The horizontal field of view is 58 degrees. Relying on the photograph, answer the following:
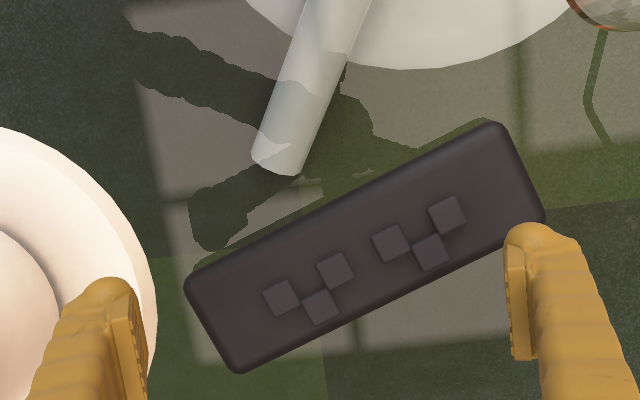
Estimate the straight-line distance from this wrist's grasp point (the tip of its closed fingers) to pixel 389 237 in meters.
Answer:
0.06

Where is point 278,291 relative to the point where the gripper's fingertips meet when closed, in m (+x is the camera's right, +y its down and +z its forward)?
(-0.021, 0.006, 0.052)

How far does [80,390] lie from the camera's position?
0.478ft

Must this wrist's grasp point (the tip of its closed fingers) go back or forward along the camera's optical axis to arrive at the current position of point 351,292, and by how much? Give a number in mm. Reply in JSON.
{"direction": "forward", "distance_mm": 56}

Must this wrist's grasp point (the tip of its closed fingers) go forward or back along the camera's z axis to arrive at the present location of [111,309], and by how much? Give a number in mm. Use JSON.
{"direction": "back", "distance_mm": 30}

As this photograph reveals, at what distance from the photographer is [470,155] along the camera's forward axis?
27.4 centimetres

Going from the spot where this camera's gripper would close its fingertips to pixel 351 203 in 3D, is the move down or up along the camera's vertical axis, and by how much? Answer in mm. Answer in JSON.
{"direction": "up", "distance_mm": 37}

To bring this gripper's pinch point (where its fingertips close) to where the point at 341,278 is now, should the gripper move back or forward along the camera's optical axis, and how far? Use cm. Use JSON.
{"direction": "forward", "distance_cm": 5.1}

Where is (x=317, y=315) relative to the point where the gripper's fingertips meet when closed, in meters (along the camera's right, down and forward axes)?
(-0.002, 0.018, 0.054)

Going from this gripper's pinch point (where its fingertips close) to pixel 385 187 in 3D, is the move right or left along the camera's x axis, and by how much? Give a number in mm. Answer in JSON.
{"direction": "right", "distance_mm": 30}

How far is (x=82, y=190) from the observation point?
28.5 centimetres

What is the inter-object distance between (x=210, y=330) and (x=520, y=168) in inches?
6.76

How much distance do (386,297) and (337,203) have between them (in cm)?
5.3

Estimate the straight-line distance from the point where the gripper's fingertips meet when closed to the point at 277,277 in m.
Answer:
0.06

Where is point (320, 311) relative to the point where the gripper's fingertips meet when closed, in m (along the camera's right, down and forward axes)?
(-0.001, 0.016, 0.054)

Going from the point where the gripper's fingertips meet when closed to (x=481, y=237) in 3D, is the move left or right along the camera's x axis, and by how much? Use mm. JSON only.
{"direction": "right", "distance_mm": 77}

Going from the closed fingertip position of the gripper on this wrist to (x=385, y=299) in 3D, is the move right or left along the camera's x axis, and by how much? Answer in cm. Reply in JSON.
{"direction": "right", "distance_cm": 3.2}

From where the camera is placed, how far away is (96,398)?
147 millimetres

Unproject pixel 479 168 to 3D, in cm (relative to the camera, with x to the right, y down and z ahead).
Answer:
(7.6, -1.5, 27.5)

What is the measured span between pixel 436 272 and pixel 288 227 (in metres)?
0.08
